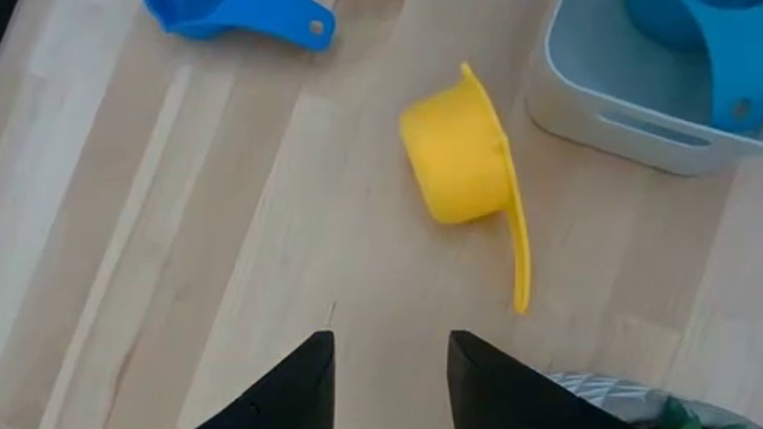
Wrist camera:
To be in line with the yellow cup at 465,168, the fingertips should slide 5.7 cm to the right.
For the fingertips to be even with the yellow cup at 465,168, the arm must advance 18.4 cm.
